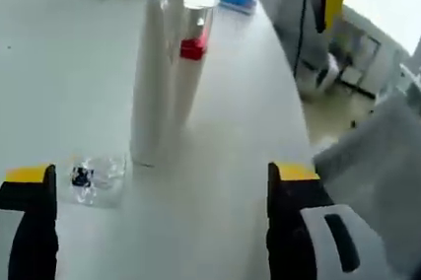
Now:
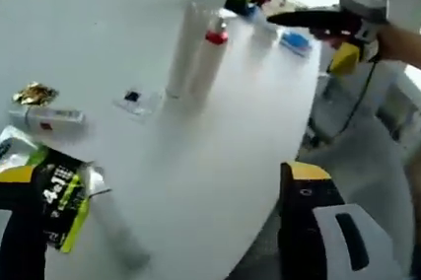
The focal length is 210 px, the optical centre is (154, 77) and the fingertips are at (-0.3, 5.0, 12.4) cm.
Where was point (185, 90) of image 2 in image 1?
[162, 149]
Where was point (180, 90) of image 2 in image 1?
[156, 152]
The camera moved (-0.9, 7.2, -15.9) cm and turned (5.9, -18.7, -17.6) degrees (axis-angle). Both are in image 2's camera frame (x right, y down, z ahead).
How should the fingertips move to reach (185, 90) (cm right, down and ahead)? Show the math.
Match in image 1: (162, 149)
Lens distortion: small
Corrected for the turn = (162, 149) rotated by (-5.9, 18.7, 17.6) degrees = (206, 188)
Disparity in y = 188 - 90 = 98 px
Pixels from centre = 188 - 77 = 111 px
Depth = (focal length × move down - pixels from centre × move ahead) / disparity = (210 × 7.2 - 111 × (-15.9)) / 98 = (1512 - (-1764.9)) / 98 = 3276.9 / 98 = 33.4 cm
Right of the camera ≈ 5.1 cm
Down from the camera ≈ 2.1 cm
Offset = (right, down, depth) - fingertips = (5.1, 2.1, 33.4) - (-0.3, 5.0, 12.4) = (5.4, -2.9, 21.0) cm
If I closed now, would that point be between the fingertips? no
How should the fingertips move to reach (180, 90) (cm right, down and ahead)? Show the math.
Match in image 1: (156, 152)
Lens distortion: small
Corrected for the turn = (156, 152) rotated by (-5.9, 18.7, 17.6) degrees = (199, 189)
Disparity in y = 189 - 90 = 99 px
Pixels from centre = 189 - 77 = 112 px
Depth = (focal length × move down - pixels from centre × move ahead) / disparity = (210 × 7.2 - 112 × (-15.9)) / 99 = (1512 - (-1780.8)) / 99 = 3292.8 / 99 = 33.3 cm
Right of the camera = (x - centre x) × depth / focal length = (180 - 154) × 33.3 / 210 = 4.1 cm
Down from the camera = (y - centre y) × depth / focal length = (90 - 77) × 33.3 / 210 = 2.1 cm
Offset = (right, down, depth) - fingertips = (4.1, 2.1, 33.3) - (-0.3, 5.0, 12.4) = (4.4, -2.9, 20.9) cm
If I closed now, would that point be between the fingertips? no
